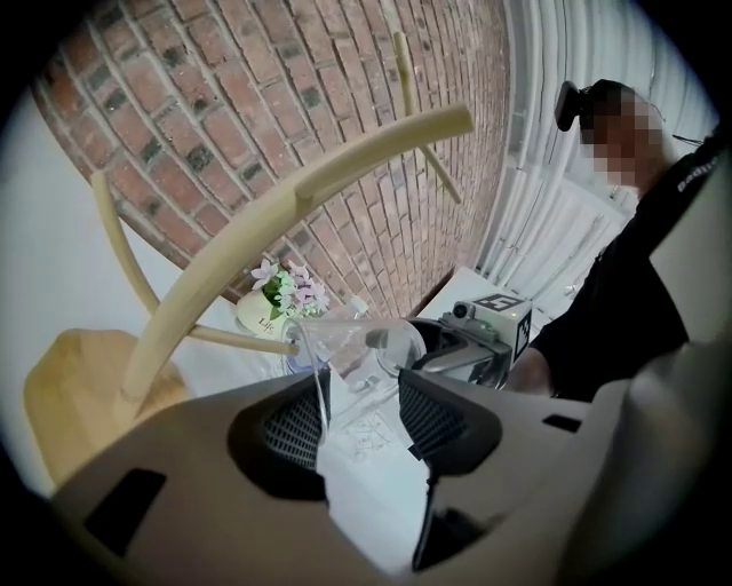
- For pixel (477, 145) and pixel (328, 247), whose distance to the camera is larger? Answer in a sentence.
- Pixel (477, 145) is more distant.
- For pixel (217, 286) and pixel (311, 252), whose distance to the camera is larger? Answer in a sentence.
- Pixel (311, 252) is more distant.
- For pixel (221, 214) and pixel (485, 350), whose distance to the camera is larger? Answer in a sentence.
- Pixel (221, 214) is more distant.
- Could you check if pixel (466, 334) is closer to the camera than 260mm? Answer yes or no.
- Yes
- Between pixel (466, 334) and pixel (328, 247), what's the distance in millimetres? Tell me briefly.
- Estimated: 416mm.
- Estimate the distance that separates pixel (311, 252) and pixel (221, 214). I need it in millimetres. Tell me briefly.
- roughly 240mm
- How much is the distance from pixel (485, 350) to pixel (477, 145) in millimetres? Tell me briefly.
- Straight line: 1058mm.
